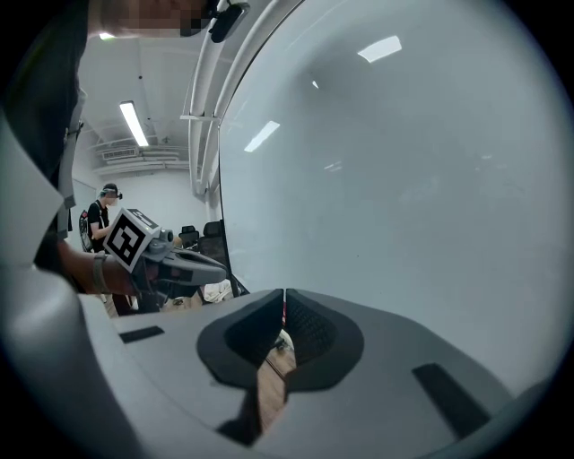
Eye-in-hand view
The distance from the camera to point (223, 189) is 0.646 metres.
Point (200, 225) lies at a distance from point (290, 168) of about 3.607 metres.
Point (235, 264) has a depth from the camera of 0.615 metres.
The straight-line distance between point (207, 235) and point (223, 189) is 0.897 metres.
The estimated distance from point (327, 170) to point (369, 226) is 0.092 metres.
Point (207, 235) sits 1.322 metres from the camera.
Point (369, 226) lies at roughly 0.140 metres from the camera.
